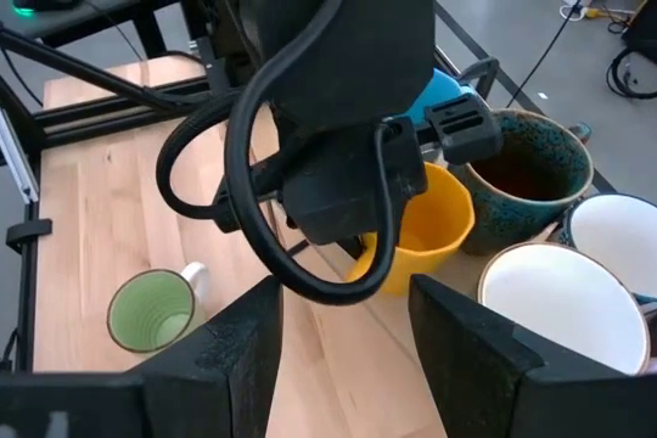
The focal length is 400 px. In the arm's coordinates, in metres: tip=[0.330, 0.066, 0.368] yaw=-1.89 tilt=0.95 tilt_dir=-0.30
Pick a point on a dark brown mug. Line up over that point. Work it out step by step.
Dark brown mug: at (531, 164)
Where the gripper would land: (334, 436)
Offset right in the picture ≈ 0.179 m
Offset up in the picture ≈ 0.194 m
Picture right, in the arm's axes = (cos(yaw), sin(yaw)) = (cos(-1.89), sin(-1.89)) = (-0.314, -0.949)
Picture up, in the arm's axes = (-sin(yaw), cos(yaw)) = (0.949, -0.314)
Move = offset right · picture right + offset up · picture up = 0.179 · (-0.314, -0.949) + 0.194 · (0.949, -0.314) = (0.128, -0.231) m
New position = tip + move = (0.330, 0.066) + (0.128, -0.231) = (0.458, -0.165) m
Distance to move = √(0.128² + (-0.231)²) = 0.264 m
Lined up before the move (within 0.02 m)? 0.264 ≥ 0.02, so no
